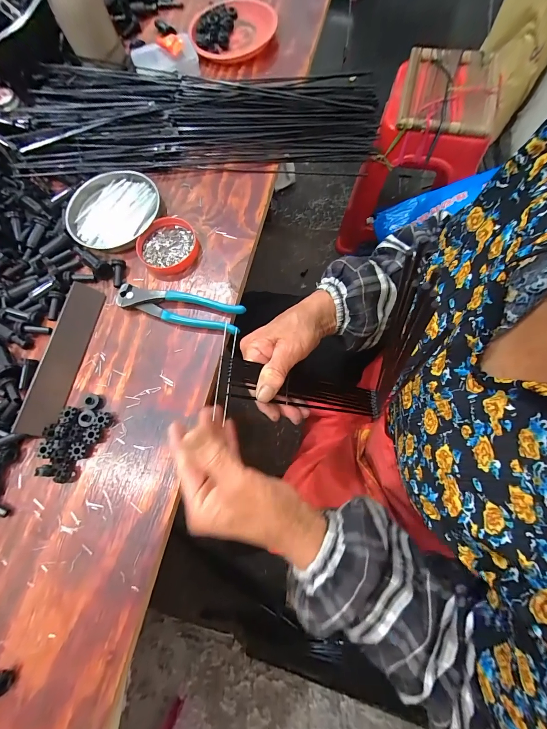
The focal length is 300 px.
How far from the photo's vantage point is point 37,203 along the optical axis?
44.0 centimetres

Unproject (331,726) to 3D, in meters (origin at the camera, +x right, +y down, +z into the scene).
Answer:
(0.138, 0.861, 0.714)

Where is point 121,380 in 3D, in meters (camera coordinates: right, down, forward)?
(-0.187, 0.020, 0.368)

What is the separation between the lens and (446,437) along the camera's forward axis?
228 millimetres

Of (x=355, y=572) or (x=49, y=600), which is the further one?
(x=49, y=600)

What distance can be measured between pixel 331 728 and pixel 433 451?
916 millimetres

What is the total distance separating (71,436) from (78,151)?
434mm

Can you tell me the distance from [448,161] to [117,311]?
3.207ft

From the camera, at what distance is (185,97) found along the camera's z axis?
1.545 ft

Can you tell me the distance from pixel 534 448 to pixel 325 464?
1.262 feet

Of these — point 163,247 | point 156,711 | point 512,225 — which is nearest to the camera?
point 512,225

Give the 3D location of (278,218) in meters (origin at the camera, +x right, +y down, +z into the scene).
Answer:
(0.022, -0.661, 1.353)

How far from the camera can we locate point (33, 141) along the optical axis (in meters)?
0.463

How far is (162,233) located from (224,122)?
20.7cm

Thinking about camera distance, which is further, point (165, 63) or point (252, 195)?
point (165, 63)

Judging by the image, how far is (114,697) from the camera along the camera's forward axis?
28.1 cm

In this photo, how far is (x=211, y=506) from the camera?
0.244 metres

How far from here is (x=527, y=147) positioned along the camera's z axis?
0.208 m

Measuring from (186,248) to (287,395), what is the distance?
0.252m

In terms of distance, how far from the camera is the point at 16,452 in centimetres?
34.9

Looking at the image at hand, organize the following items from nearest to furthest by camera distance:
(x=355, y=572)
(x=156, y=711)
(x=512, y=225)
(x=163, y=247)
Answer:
(x=512, y=225) → (x=355, y=572) → (x=163, y=247) → (x=156, y=711)

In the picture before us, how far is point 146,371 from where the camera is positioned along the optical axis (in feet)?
1.206

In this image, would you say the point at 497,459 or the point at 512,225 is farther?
the point at 512,225
